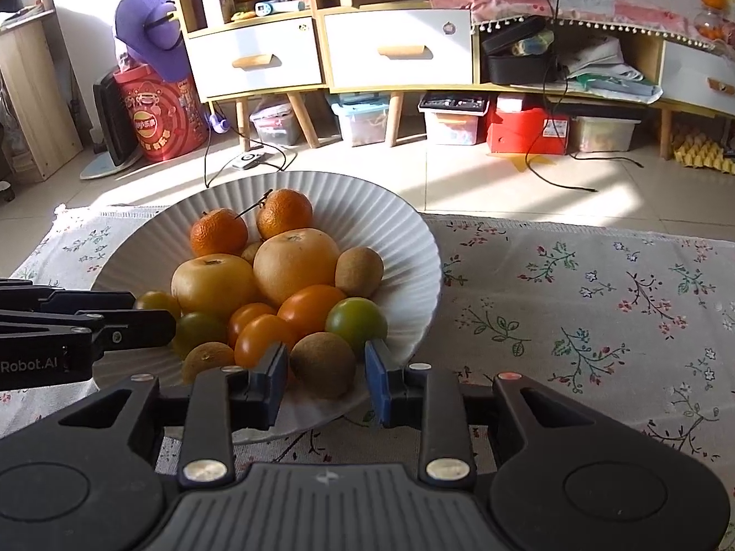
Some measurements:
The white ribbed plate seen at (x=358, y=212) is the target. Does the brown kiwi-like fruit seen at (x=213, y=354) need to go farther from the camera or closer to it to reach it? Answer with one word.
farther

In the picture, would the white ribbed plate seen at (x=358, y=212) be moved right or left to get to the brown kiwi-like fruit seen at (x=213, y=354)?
left

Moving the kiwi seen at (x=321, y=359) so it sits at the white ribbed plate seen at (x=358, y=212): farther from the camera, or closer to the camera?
farther

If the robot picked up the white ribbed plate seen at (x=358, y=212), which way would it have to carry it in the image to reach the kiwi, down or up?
down

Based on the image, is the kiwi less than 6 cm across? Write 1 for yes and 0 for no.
1

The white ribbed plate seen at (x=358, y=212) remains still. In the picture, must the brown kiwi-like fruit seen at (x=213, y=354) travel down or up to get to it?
up

